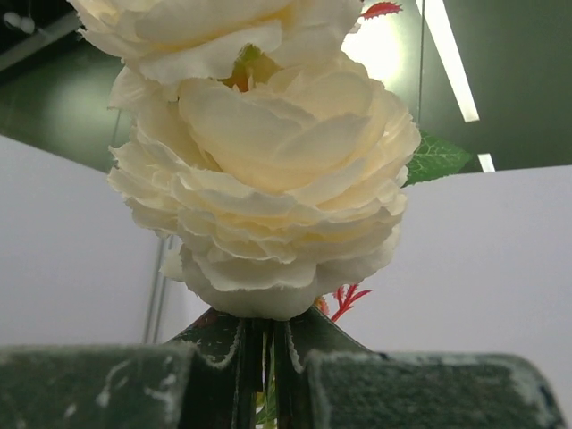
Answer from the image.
Prompt: So which is further, the point at (47, 35) or the large cream-white flower near (266, 179)? Answer in a sentence.
Response: The point at (47, 35) is more distant.

Prompt: So which is further, the point at (517, 203) or the point at (33, 63)? Answer in a sentence.
Response: The point at (33, 63) is more distant.

Prompt: So which is further, the point at (141, 30) or the point at (415, 32)? Answer in a sentence.
Response: The point at (415, 32) is more distant.

Prompt: Is the point at (212, 92) out past 0.2 meters from the camera? Return a boolean.
Response: False

Prompt: How far does the point at (368, 239) lie from the point of view of this shot, in m? Tell me briefly.
Response: About 0.087 meters from the camera.

